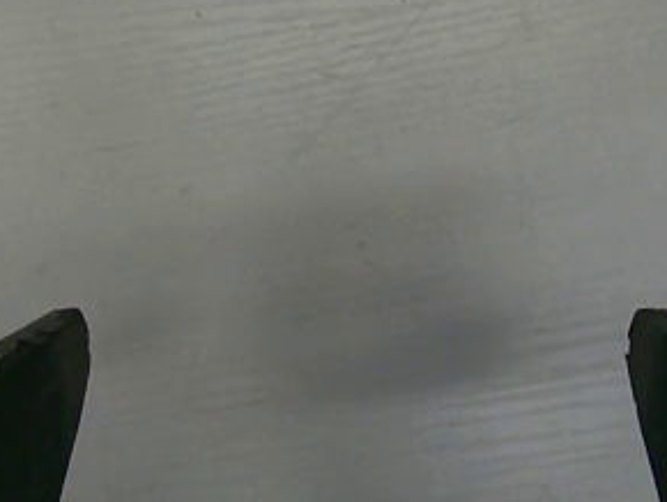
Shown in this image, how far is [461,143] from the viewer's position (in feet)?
0.695

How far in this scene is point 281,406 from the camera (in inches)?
8.69

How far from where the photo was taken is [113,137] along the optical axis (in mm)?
213

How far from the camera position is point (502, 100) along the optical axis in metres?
0.210

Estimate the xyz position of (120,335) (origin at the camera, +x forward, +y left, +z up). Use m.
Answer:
(0.220, 0.051, -0.020)

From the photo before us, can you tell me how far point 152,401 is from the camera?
22.2 cm

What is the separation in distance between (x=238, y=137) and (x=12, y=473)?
11.0 cm

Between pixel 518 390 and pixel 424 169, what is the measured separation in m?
0.058

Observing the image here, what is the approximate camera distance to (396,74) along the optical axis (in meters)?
0.210

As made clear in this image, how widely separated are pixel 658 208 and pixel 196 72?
11.4 centimetres

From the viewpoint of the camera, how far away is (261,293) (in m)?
0.217

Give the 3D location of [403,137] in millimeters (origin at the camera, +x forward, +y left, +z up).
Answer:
(212, -17, 27)

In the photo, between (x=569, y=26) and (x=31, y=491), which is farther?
(x=569, y=26)

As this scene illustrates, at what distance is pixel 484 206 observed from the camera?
0.214 m

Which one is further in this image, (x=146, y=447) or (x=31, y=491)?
(x=146, y=447)

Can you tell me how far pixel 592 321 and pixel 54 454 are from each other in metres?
0.132

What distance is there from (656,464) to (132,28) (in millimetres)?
147

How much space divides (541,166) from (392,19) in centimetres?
4.9

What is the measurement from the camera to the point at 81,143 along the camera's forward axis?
0.214 metres

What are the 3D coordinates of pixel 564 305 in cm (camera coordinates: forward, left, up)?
(21.6, -5.6, -1.3)
